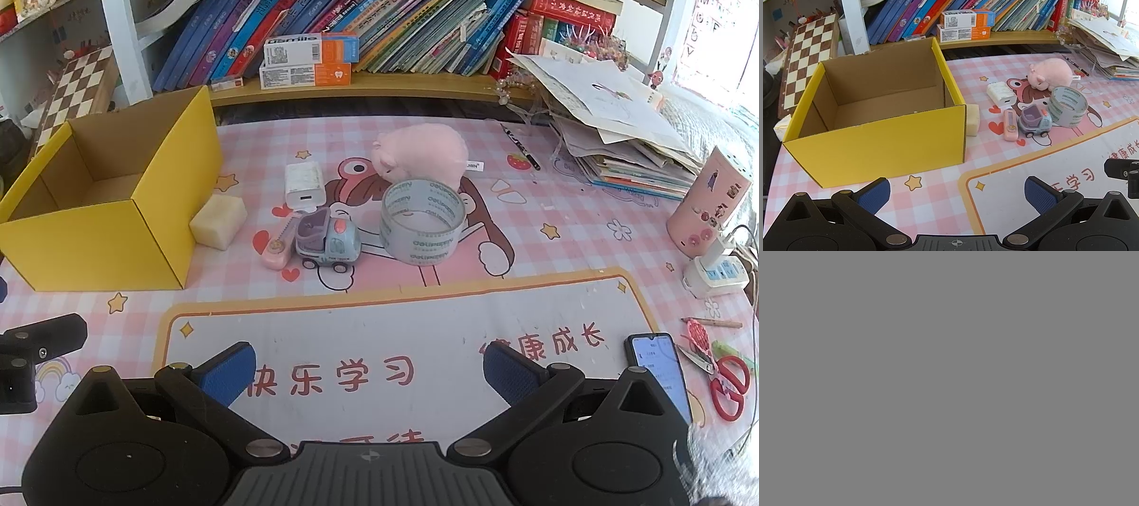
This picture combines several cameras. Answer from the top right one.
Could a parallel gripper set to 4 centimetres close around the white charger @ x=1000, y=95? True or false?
False

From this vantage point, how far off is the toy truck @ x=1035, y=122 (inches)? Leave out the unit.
13.0

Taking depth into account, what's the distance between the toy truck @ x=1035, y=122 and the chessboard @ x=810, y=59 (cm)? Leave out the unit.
50.1

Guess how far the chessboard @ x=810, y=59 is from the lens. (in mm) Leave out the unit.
374

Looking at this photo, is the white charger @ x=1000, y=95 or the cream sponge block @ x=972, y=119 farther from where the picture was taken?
white charger

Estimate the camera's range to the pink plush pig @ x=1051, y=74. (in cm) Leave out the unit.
40.7

